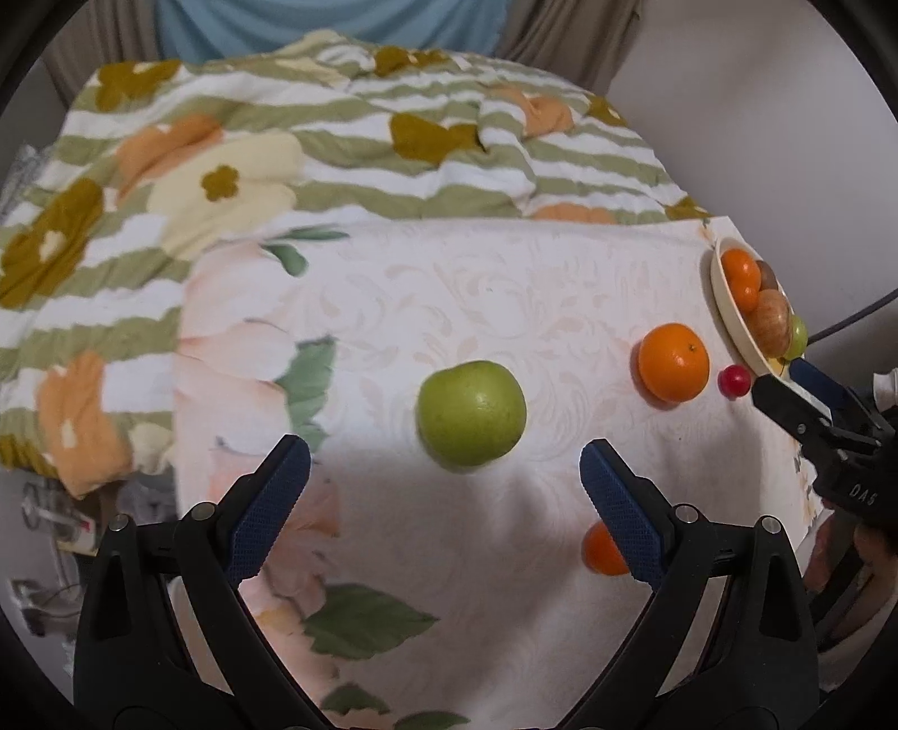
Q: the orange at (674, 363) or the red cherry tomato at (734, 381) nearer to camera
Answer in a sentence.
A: The orange is nearer the lens.
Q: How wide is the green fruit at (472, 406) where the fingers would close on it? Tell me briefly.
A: 0.050 metres wide.
